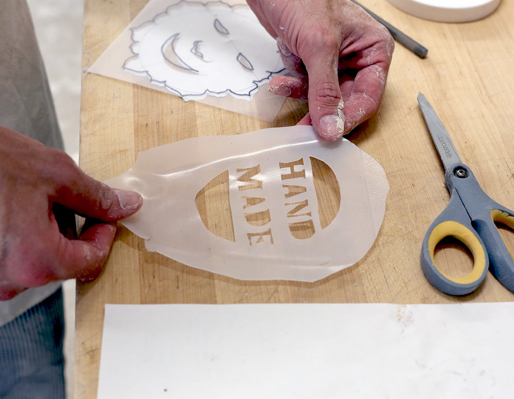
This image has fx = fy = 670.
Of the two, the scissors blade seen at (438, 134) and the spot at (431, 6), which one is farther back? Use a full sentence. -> Out of the scissors blade seen at (438, 134) and the spot at (431, 6), the one further from the camera is the spot at (431, 6).
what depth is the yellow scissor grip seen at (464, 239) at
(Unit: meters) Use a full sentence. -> The range from the camera to the yellow scissor grip seen at (464, 239) is 0.454 m.
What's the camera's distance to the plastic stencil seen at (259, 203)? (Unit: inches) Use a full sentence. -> Along the camera's viewing axis, the plastic stencil seen at (259, 203) is 18.9 in out.
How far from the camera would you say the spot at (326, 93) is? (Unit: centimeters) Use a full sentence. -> The z-distance from the camera to the spot at (326, 93) is 48.7 cm.
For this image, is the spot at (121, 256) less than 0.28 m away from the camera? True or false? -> false
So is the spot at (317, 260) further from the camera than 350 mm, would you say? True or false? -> true
